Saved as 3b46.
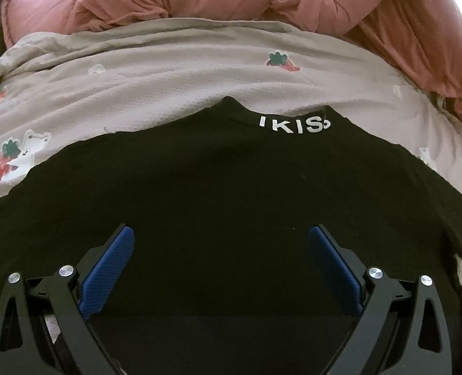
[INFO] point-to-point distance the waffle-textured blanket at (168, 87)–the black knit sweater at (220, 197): 16.4 centimetres.
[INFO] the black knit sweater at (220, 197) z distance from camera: 16.3 centimetres.
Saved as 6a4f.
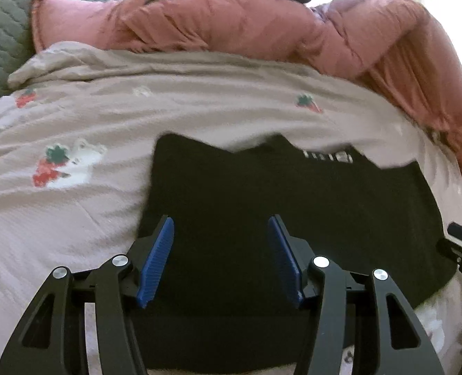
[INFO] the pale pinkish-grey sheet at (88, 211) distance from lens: 16.9 centimetres.
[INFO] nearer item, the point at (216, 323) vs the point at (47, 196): The point at (216, 323).
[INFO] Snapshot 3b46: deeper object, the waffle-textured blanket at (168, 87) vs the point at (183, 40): The point at (183, 40).
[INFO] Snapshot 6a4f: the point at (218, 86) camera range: 35.3 centimetres.
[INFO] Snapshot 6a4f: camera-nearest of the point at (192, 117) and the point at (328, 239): The point at (328, 239).
